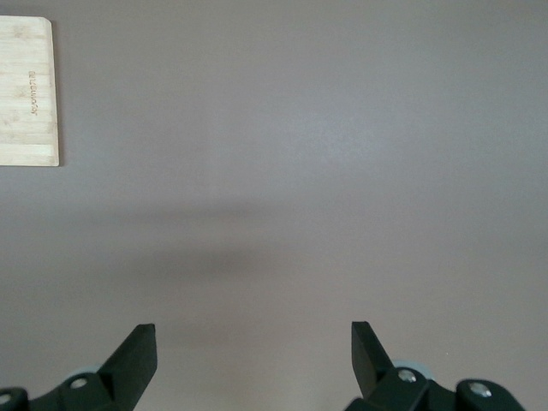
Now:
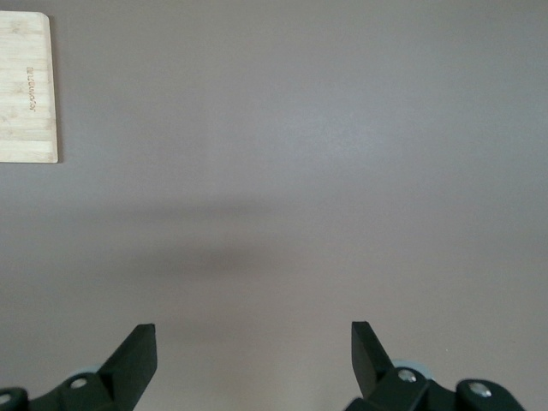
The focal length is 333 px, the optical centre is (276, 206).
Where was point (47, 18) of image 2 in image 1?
[49, 23]
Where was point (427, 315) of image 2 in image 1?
[427, 318]
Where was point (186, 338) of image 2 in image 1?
[186, 341]
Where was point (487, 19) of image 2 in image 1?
[486, 24]
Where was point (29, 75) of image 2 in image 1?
[31, 79]
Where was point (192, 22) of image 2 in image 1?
[193, 27]
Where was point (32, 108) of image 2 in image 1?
[33, 111]
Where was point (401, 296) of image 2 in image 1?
[401, 300]
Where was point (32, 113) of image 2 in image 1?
[33, 117]
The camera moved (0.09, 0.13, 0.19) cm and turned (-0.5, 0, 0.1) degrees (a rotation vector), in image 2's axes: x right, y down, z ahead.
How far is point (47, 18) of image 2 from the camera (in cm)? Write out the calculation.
Match in image 1: (49, 23)
Lens distortion: small
Without the rotation = (49, 23) rotated by (0.5, 0, -0.1) degrees = (48, 20)
Shift in y = 20 - 18 = 2 px, too small to triangulate
Depth by eye ≈ 53.8 cm
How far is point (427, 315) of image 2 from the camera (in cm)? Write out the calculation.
Match in image 1: (427, 318)
Lens distortion: small
Without the rotation = (427, 318) rotated by (0.5, 0, -0.1) degrees = (427, 315)
Shift in x = 427 - 427 = 0 px, too small to triangulate
Depth by eye ≈ 60.4 cm
